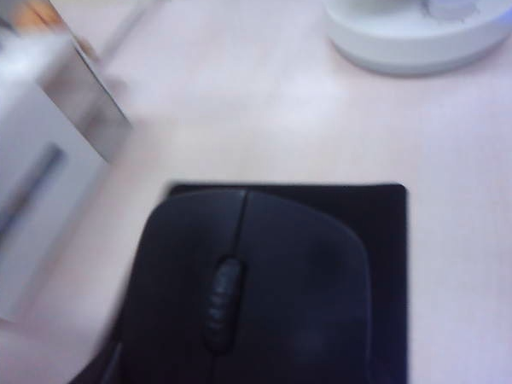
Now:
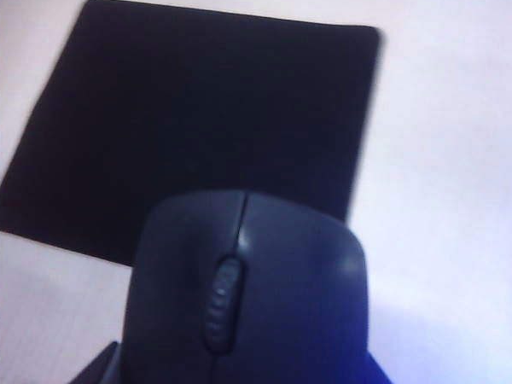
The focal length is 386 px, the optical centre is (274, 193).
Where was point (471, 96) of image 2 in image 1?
[488, 227]
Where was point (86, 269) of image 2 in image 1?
out of view
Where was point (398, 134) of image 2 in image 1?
[437, 263]
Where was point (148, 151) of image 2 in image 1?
hidden
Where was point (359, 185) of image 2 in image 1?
[415, 310]
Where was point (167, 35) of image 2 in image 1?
hidden
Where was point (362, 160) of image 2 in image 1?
[412, 287]
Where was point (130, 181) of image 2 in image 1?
hidden
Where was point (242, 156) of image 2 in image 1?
hidden
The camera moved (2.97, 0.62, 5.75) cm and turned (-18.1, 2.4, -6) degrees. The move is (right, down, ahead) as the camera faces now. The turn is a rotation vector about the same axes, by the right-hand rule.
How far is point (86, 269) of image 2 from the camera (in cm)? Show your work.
In image 1: out of view, so can't triangulate
Depth by eye ≈ 22.2 cm
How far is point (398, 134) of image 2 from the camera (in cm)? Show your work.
In image 1: (437, 263)
Lens distortion: small
With the camera's turn undone = (437, 263) rotated by (18.1, -2.4, 6) degrees = (415, 155)
Parallax in y = 155 - 134 = 21 px
Pixels from centre = 155 - 193 = -38 px
Depth = (focal length × move down - pixels from centre × move ahead) / parallax = (386 × 0.62 - (-38) × 5.75) / 21 = (239.32 - (-218.5)) / 21 = 457.82 / 21 = 21.8 cm
